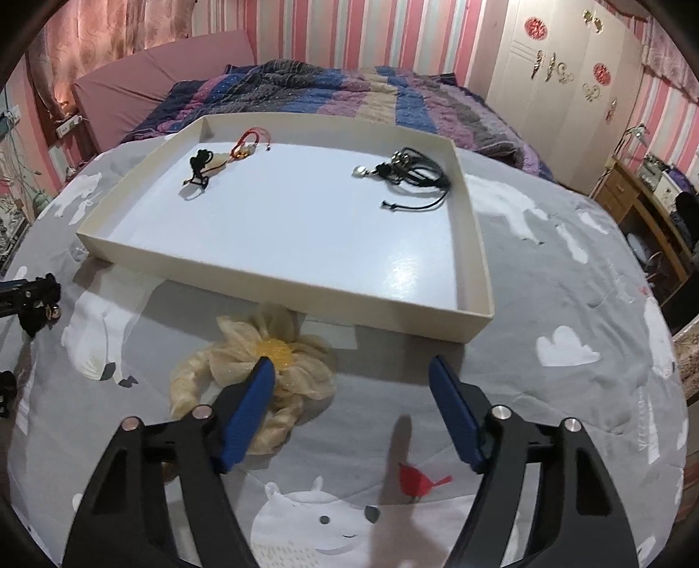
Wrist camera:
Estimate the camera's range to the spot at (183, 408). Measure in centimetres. 9.9 centimetres
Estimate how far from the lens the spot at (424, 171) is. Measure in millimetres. 272 millimetres
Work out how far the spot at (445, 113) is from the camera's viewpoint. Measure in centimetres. 108.4 centimetres
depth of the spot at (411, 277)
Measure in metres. 0.185 metres
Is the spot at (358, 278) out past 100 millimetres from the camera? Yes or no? yes
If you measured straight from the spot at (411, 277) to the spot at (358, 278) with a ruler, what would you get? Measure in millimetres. 38 millimetres
